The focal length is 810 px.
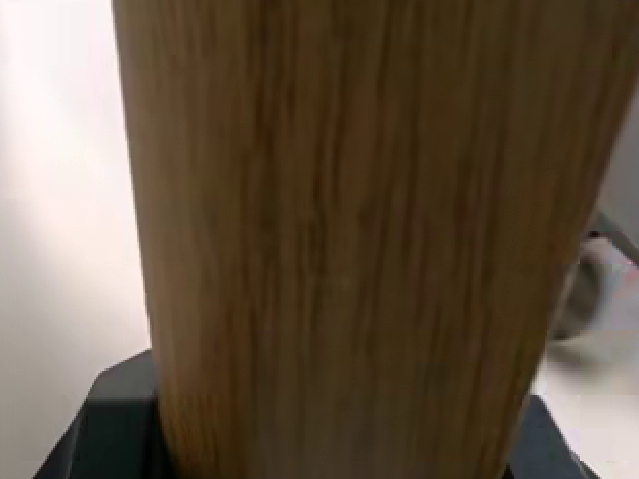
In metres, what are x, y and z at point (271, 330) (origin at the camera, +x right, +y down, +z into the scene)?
(-0.004, 0.007, 0.060)

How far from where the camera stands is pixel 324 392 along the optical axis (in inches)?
2.45

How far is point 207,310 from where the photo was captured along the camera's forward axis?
0.060 m

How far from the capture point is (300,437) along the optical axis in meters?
0.067

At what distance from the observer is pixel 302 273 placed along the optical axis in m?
0.058

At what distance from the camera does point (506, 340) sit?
6.4 cm

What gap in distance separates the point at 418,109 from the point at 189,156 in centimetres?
1.5

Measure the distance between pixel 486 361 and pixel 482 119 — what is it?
0.70 inches

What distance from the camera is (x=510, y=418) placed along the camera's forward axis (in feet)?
0.221

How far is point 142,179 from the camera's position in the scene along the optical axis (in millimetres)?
61

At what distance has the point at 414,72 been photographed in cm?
5.4

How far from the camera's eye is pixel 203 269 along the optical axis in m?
0.058

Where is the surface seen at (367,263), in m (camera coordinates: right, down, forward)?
(0.003, 0.002, 0.058)

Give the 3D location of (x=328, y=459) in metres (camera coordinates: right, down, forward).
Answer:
(0.001, 0.019, 0.068)
